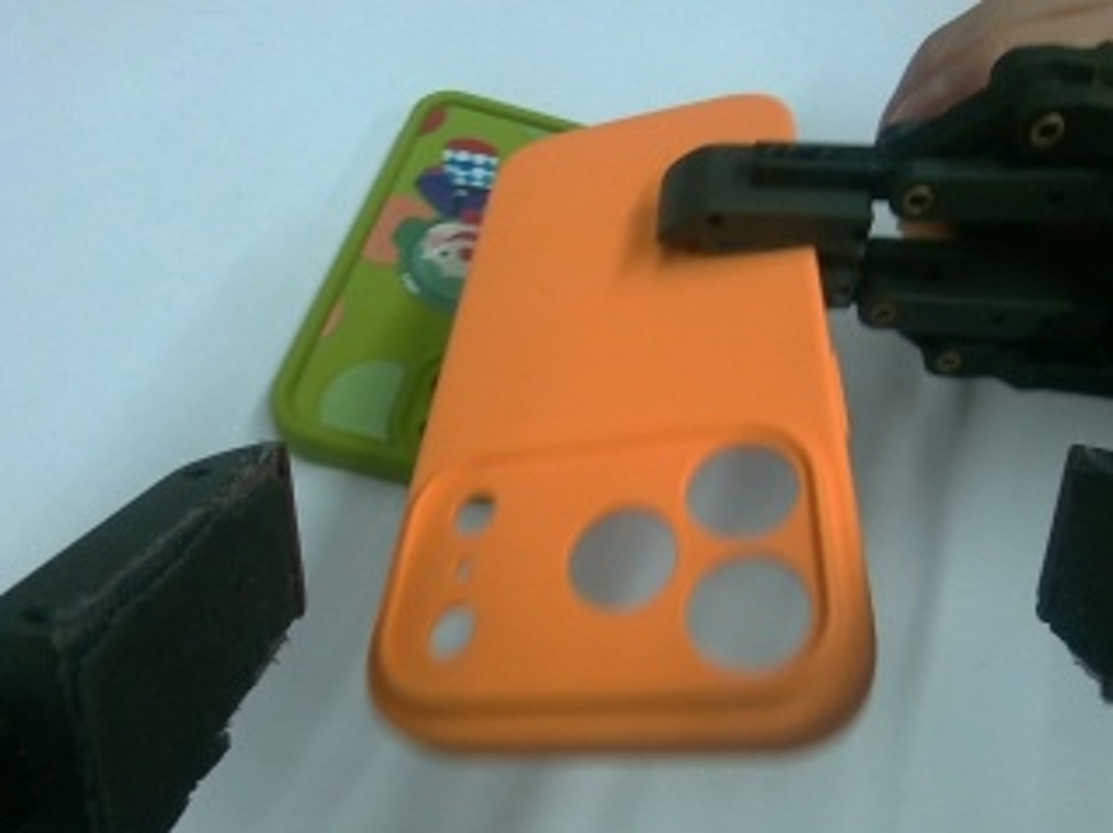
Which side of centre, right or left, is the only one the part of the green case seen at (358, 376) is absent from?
right
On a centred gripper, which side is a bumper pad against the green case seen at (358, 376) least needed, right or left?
right
